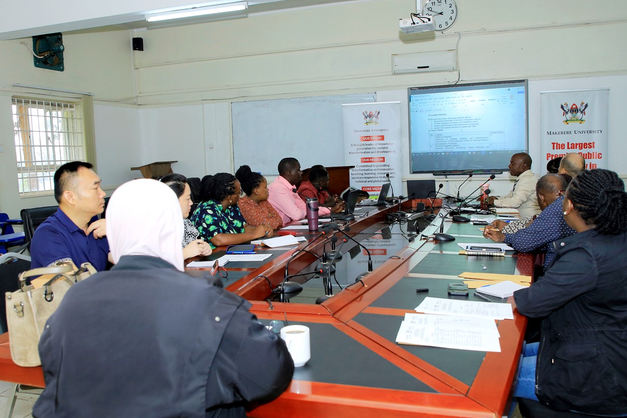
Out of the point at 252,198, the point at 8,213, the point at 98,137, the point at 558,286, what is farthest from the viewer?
the point at 98,137

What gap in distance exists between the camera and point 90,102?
25.4ft

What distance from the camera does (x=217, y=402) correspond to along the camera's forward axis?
1030 mm

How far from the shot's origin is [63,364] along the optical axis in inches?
39.9

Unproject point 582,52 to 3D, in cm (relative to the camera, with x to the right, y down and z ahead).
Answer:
(342, -199, 675)

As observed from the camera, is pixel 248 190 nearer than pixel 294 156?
Yes

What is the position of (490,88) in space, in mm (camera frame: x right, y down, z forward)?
(2374, -1610, 7077)

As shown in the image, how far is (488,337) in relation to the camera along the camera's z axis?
1583mm

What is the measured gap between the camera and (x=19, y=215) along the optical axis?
676cm

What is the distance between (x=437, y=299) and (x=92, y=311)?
1.34 metres

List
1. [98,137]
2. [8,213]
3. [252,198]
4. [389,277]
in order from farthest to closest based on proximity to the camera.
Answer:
[98,137]
[8,213]
[252,198]
[389,277]

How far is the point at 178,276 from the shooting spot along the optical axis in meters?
1.04

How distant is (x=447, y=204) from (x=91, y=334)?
5402 millimetres

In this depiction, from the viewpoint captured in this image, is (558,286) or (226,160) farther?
(226,160)

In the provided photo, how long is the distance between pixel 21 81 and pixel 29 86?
0.33 ft

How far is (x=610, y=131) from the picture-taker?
6.76m

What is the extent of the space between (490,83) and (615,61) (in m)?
1.49

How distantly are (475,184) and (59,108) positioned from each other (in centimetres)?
599

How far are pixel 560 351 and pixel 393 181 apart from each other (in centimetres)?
584

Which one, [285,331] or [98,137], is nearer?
[285,331]

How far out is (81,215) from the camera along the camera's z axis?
2.33m

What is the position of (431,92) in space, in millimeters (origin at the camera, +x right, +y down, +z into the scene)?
(1633, -1611, 7304)

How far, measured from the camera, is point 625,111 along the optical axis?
6689 millimetres
